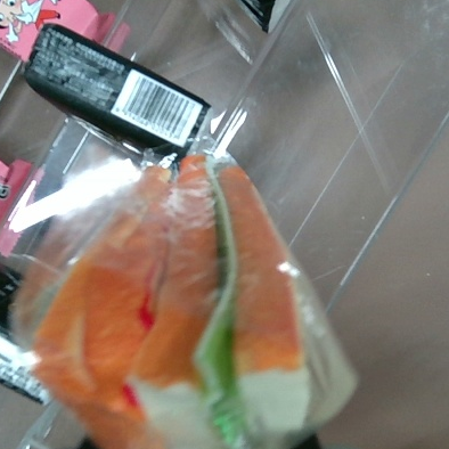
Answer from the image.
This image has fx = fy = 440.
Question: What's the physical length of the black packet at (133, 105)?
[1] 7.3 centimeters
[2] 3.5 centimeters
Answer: [1] 7.3 centimeters

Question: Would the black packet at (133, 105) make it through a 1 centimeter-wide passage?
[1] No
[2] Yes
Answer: [1] No

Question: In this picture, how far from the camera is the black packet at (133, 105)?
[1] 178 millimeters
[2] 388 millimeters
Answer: [1] 178 millimeters

